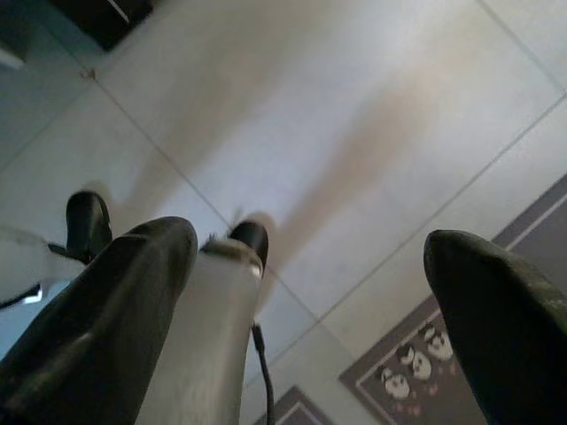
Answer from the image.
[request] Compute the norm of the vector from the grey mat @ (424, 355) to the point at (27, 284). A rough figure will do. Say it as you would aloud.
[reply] sixty centimetres
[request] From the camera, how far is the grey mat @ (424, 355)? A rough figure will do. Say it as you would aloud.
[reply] sixty-two centimetres
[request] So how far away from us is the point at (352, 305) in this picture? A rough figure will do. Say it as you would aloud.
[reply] sixty-three centimetres
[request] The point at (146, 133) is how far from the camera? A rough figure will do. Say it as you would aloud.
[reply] sixty-two centimetres
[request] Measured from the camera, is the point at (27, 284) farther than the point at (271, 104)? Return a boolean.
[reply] false
